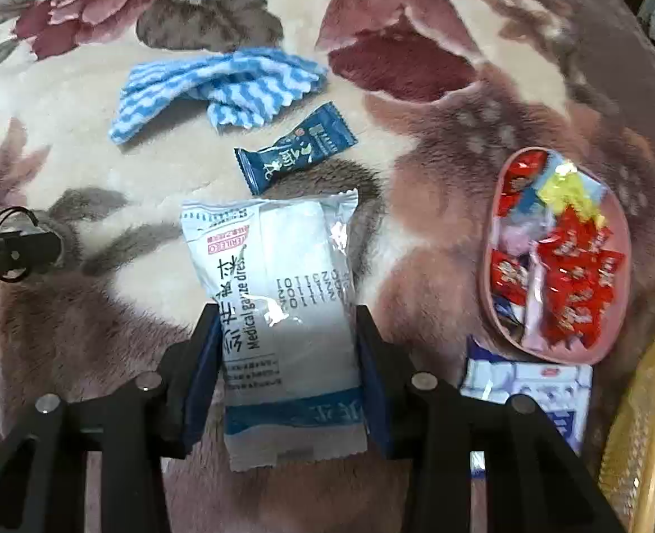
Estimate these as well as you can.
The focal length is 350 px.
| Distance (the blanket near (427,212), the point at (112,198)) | 9.6 inches |
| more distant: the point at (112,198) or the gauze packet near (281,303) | the point at (112,198) |
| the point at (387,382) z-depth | 3.4 inches |
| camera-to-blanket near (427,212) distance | 8.4 inches |
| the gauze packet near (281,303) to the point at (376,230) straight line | 4.6 inches |
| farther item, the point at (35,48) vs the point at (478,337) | the point at (35,48) |
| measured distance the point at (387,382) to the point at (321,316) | 1.3 inches |
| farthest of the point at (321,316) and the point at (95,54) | the point at (95,54) |
